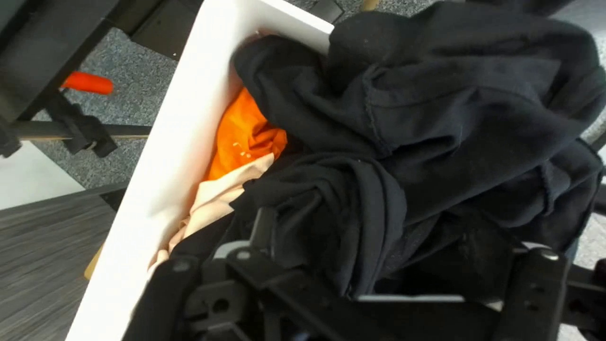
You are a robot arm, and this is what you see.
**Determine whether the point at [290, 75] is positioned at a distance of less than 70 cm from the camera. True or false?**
true

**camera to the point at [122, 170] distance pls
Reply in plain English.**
As far as I can tell, the point at [122, 170] is 120.3 cm from the camera.

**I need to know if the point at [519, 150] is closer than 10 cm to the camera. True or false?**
false

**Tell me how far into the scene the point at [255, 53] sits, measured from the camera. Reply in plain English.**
As far as I can tell, the point at [255, 53] is 29.0 cm from the camera.

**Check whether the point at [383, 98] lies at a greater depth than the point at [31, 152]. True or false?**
false

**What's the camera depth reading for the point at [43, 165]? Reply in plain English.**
The camera sees the point at [43, 165] at a depth of 117.4 cm.

